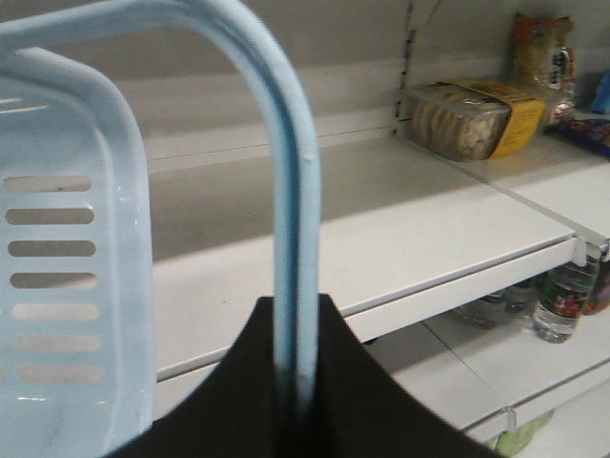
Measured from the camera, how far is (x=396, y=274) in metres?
0.48

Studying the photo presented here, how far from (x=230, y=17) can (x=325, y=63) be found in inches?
24.83

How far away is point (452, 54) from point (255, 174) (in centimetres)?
39.6

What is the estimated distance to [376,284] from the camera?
46.6cm

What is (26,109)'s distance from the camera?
0.769 ft

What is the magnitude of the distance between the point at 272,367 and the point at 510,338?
881mm

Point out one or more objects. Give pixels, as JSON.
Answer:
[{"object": "slotted basket wall", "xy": [66, 286]}]

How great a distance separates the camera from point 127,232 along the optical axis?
0.815 feet

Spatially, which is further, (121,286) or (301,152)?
(121,286)

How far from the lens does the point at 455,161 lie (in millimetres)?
737

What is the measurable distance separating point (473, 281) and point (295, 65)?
0.38 metres

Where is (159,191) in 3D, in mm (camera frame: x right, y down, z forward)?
(-171, -26, 611)

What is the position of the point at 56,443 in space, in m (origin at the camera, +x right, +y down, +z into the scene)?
(-0.125, 0.122, 0.252)

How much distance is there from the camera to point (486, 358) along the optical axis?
811mm

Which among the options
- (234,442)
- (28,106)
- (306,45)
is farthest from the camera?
(306,45)

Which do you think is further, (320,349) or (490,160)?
(490,160)

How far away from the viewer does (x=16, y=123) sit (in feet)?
0.78

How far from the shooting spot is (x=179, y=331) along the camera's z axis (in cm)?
39.9
